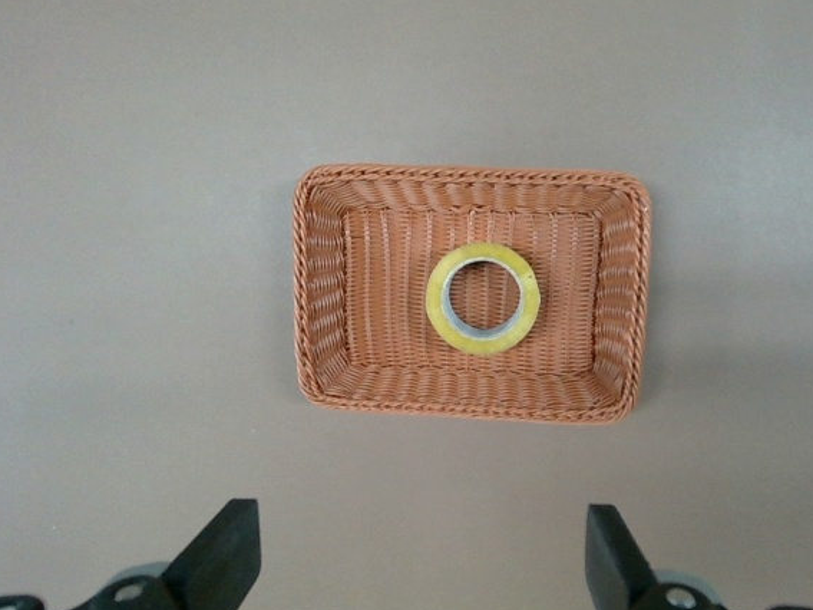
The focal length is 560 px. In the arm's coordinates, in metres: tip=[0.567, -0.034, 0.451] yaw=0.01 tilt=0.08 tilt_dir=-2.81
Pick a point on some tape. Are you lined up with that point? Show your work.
Tape: pixel (475, 340)
Where the gripper would land: (479, 341)
Offset right in the image ~ -0.005 m
Offset up in the image ~ 0.001 m
Image right, in the arm's axes = (cos(yaw), sin(yaw)) = (cos(0.01), sin(0.01)) = (1.000, 0.010)
Image up, in the arm's axes = (-sin(yaw), cos(yaw)) = (-0.010, 1.000)
Move = offset right * image right + offset up * image up = -0.005 * (1.000, 0.010) + 0.001 * (-0.010, 1.000) = (-0.005, 0.001) m
New position = tip + move = (0.567, -0.034) + (-0.005, 0.001) = (0.562, -0.033) m
Distance to move = sqrt((-0.005)**2 + 0.001**2) = 0.005 m
Lined up (within 0.02 m)? 0.005 < 0.02, so yes
